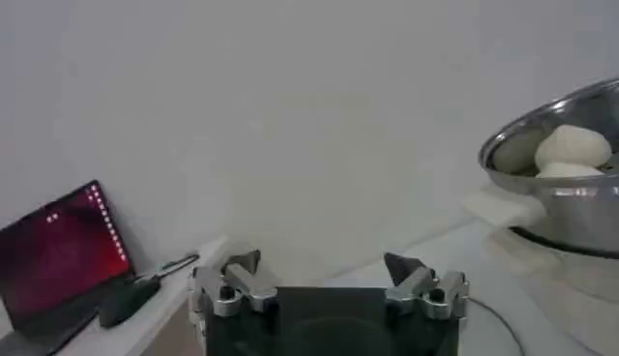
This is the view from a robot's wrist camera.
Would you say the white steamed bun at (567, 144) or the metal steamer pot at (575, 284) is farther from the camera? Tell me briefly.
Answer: That would be the white steamed bun.
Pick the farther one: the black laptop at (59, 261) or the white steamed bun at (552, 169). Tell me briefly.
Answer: Looks like the black laptop.
